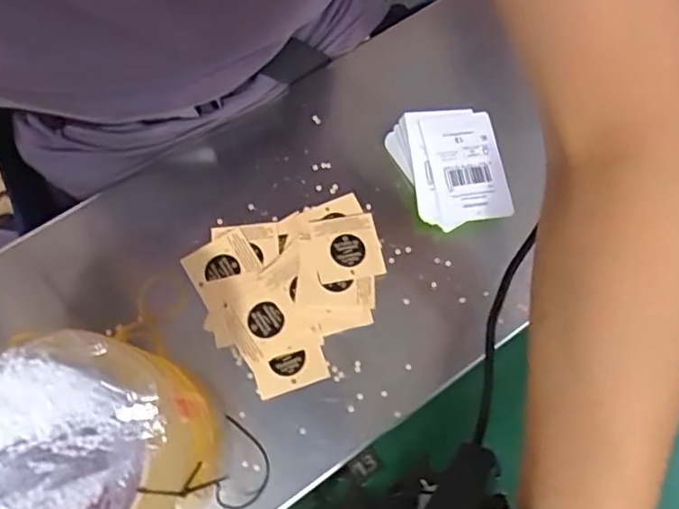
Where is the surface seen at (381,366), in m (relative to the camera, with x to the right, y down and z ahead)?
(0.026, 0.069, 0.352)

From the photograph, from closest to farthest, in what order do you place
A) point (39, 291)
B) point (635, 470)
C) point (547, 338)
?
point (635, 470), point (547, 338), point (39, 291)

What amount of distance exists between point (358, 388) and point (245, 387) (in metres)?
0.069

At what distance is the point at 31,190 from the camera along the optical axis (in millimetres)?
426

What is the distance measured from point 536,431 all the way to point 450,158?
205 mm

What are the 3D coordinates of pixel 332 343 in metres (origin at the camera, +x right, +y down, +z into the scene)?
(-0.004, 0.055, 0.355)

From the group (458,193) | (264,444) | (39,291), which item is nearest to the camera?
(264,444)

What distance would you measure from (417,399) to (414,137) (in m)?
0.174

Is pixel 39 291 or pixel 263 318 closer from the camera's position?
pixel 263 318

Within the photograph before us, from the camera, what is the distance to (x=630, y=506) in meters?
0.198

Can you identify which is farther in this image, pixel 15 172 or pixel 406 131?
pixel 15 172

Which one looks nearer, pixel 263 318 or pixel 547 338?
pixel 547 338

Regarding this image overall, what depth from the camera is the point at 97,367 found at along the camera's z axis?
23.7 centimetres

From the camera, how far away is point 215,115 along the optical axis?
39.9 centimetres

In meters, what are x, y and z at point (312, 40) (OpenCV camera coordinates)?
(-0.019, -0.155, 0.408)

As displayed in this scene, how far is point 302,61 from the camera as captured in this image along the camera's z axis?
411 mm

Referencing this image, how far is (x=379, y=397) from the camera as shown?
346 millimetres

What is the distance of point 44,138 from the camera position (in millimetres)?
423

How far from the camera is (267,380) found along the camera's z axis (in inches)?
13.70

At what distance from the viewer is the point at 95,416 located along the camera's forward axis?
22.5 centimetres

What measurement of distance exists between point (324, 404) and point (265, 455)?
4.5 centimetres

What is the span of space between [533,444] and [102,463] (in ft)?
0.560
